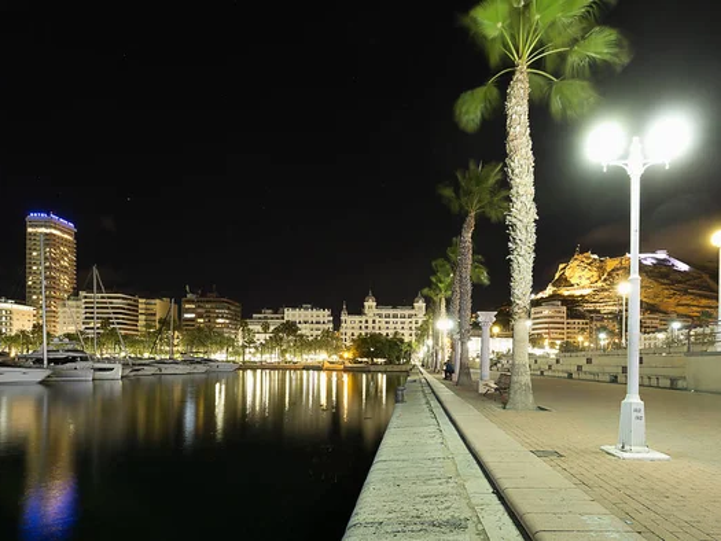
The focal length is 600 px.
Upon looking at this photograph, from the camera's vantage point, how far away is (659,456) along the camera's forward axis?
9.04 m

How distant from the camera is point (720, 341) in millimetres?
25132

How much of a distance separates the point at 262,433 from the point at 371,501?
17.6 metres

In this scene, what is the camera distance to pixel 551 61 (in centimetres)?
1799

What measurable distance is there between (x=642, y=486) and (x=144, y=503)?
10918 millimetres

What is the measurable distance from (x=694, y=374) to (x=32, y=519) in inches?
953

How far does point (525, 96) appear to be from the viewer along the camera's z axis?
57.5 ft

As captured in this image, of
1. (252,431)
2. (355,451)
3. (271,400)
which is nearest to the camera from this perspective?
(355,451)

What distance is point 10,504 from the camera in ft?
44.4

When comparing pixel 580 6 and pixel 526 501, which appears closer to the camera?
pixel 526 501

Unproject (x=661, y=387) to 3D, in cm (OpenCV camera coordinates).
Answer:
(1383, 540, 2712)

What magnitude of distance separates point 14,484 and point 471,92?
16.8 meters

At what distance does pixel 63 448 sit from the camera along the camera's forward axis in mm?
21386

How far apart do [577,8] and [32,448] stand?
22541 mm

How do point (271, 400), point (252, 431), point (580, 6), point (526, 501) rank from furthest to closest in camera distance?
point (271, 400) → point (252, 431) → point (580, 6) → point (526, 501)

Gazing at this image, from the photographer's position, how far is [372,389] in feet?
187

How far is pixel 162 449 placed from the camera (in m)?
20.9

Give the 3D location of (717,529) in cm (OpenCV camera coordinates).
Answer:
(334, 242, 551)

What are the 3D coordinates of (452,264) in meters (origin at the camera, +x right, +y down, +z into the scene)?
(8.71, -0.57, 56.27)

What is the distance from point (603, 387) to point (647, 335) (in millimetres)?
13397

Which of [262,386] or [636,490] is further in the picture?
[262,386]

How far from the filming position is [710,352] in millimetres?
23940

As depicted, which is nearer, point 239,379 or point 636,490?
point 636,490
